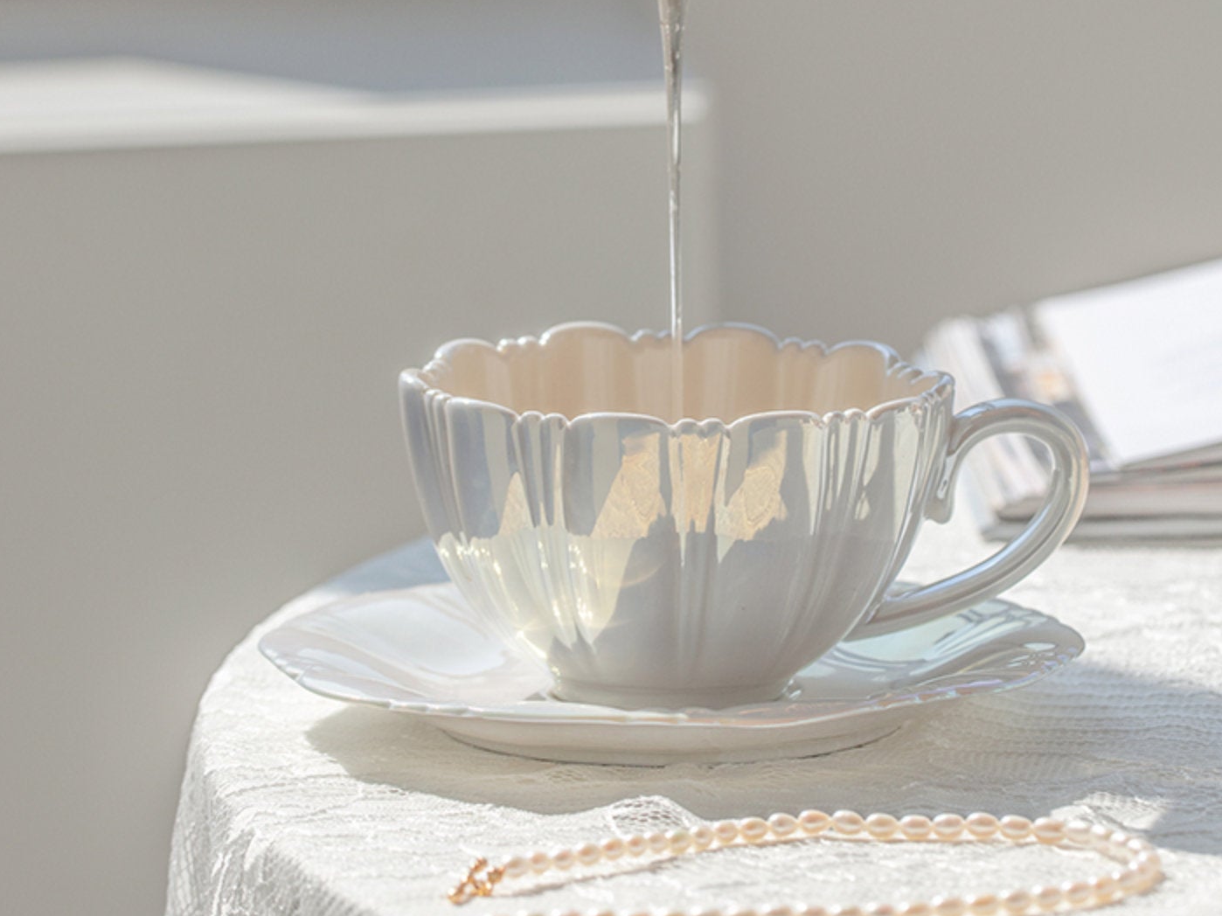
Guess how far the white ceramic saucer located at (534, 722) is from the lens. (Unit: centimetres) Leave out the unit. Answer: 47.1
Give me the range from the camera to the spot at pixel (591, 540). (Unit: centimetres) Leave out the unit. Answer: 47.8
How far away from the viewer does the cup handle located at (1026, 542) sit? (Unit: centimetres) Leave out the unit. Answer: 51.2
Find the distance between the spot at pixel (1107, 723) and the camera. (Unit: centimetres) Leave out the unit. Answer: 50.3
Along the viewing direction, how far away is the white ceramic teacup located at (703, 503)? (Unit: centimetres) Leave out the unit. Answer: 47.4
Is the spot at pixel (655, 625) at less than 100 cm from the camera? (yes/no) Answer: yes
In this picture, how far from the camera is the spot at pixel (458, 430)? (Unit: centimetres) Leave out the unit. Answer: 48.7
